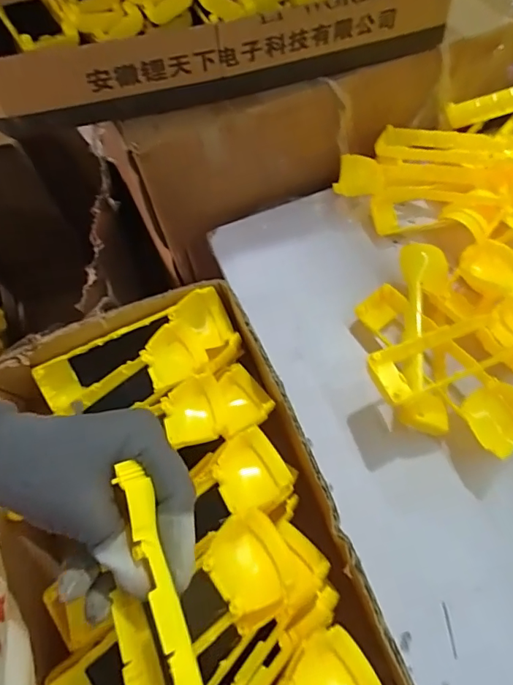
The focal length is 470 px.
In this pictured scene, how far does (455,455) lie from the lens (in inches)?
14.80

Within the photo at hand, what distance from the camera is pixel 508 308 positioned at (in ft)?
1.248

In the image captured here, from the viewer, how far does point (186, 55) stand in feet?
1.165

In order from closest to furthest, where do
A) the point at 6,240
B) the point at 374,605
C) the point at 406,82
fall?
the point at 374,605, the point at 406,82, the point at 6,240

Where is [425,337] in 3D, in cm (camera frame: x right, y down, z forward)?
(13.6, -0.7, 36.9)

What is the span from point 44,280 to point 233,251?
0.937 meters

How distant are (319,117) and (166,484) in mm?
349

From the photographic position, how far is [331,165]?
1.587 ft

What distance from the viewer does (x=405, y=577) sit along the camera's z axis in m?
0.352

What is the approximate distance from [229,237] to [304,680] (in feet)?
1.173

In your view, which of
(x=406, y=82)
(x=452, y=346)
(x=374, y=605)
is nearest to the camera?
(x=374, y=605)

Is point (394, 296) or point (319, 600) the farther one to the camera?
point (394, 296)

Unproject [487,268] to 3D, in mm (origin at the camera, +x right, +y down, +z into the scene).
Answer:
(210, -69, 406)

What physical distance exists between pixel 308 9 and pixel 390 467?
37.6 cm

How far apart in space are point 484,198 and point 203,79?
27.9 centimetres

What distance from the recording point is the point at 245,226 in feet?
1.600

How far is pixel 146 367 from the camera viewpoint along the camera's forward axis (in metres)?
0.412

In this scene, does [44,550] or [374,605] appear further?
[44,550]

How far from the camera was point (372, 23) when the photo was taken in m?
0.374

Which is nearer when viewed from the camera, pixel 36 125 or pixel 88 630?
pixel 88 630

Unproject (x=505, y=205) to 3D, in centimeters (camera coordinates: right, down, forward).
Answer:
(23.8, -13.2, 41.6)

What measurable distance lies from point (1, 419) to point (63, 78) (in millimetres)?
253

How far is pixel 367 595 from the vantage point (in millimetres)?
315
